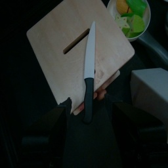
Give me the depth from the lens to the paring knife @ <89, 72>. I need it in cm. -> I'd estimate 17.2cm.
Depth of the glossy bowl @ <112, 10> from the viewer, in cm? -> I'd say 31.8cm.
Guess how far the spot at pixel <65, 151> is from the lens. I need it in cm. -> 26.4cm, roughly.
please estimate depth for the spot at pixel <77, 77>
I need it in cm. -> Looks like 18.0cm.
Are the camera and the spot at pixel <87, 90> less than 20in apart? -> yes
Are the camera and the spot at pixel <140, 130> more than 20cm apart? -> no
